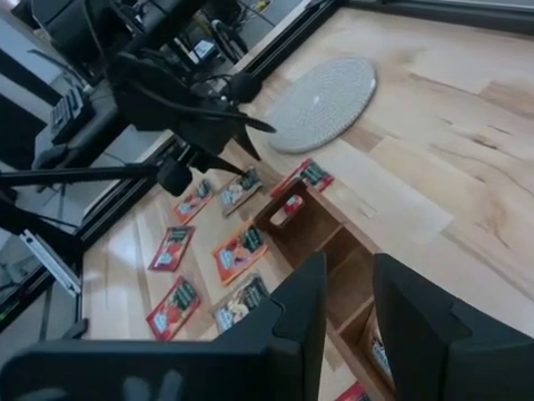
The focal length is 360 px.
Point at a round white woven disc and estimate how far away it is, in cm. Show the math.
Position in the image: (322, 104)
Endpoints: (270, 144), (372, 65)
Size in the image = √((372 − 270)² + (144 − 65)²) = 129 px
Physical size ≈ 19.3 cm
Depth = focal length × physical size ÷ size in the image = 360 × 19.3 ÷ 129 = 53.9 cm
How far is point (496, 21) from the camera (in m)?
0.438
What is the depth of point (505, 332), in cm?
6.0
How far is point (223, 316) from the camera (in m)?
0.419
